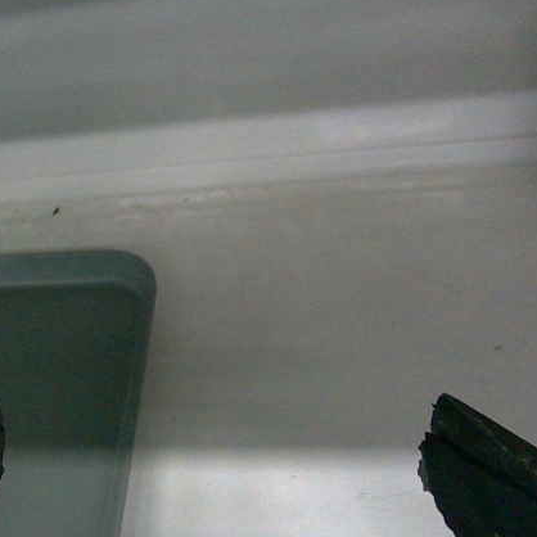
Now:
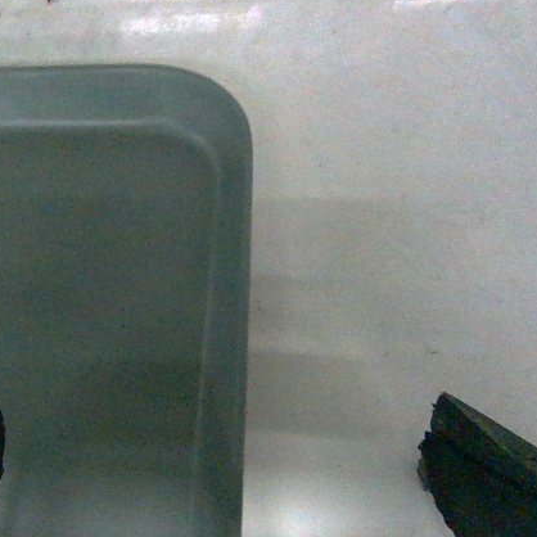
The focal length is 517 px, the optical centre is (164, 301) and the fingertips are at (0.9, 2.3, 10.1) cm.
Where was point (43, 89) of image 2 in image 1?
[43, 263]
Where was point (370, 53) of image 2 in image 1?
[236, 236]
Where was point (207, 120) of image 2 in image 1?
[135, 275]
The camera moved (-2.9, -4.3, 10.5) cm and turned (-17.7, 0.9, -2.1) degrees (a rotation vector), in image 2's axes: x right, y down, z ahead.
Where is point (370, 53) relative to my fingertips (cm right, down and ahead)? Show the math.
Match in image 1: (236, 236)
Lens distortion: small
With the camera's turn undone = (236, 236) rotated by (17.7, -0.9, 2.1) degrees = (240, 65)
Shift in x = 240 - 370 = -130 px
Pixels from centre = 240 - 164 = 76 px
Depth = (focal length * move right - pixels from centre * move ahead) / shift = (517 * (-2.9) - 76 * 10.5) / (-130) = (-1499.3 - 798) / (-130) = -2297.3 / (-130) = 17.7 cm
Right of the camera = (x - centre x) * depth / focal length = (370 - 164) * 17.7 / 517 = 7.1 cm
Down from the camera = (y - centre y) * depth / focal length = (53 - 301) * 17.7 / 517 = -8.5 cm
From the fingertips = (right, down, depth) - fingertips = (7.1, -8.5, 17.7) - (0.9, 2.3, 10.1) = (6.2, -10.8, 7.6) cm
Between the fingers? no
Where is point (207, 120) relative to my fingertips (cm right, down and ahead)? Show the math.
Match in image 1: (135, 275)
Lens distortion: small
With the camera's turn undone = (135, 275) rotated by (17.7, -0.9, 2.1) degrees = (129, 105)
Shift in x = 129 - 207 = -78 px
Pixels from centre = 129 - 164 = -35 px
Depth = (focal length * move right - pixels from centre * move ahead) / shift = (517 * (-2.9) - (-35) * 10.5) / (-78) = (-1499.3 - (-367.5)) / (-78) = -1131.8 / (-78) = 14.5 cm
Right of the camera = (x - centre x) * depth / focal length = (207 - 164) * 14.5 / 517 = 1.2 cm
Down from the camera = (y - centre y) * depth / focal length = (120 - 301) * 14.5 / 517 = -5.1 cm
From the fingertips = (right, down, depth) - fingertips = (1.2, -5.1, 14.5) - (0.9, 2.3, 10.1) = (0.3, -7.4, 4.4) cm
Between the fingers? no
